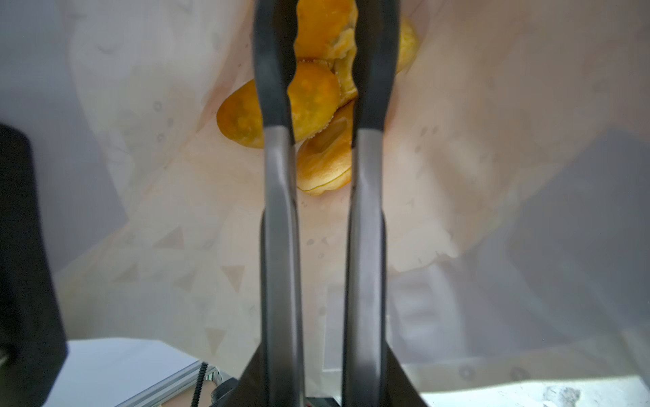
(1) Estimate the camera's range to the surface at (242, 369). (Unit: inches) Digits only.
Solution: 5.0
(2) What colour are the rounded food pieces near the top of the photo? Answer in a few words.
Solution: Golden yellow-orange
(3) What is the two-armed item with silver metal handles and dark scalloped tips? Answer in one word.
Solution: Tongs
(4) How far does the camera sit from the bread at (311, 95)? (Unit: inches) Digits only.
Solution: 6.7
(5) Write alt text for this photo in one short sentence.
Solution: Metal tongs with dark tips reach towards golden baked pieces lying on pale, patterned paper.
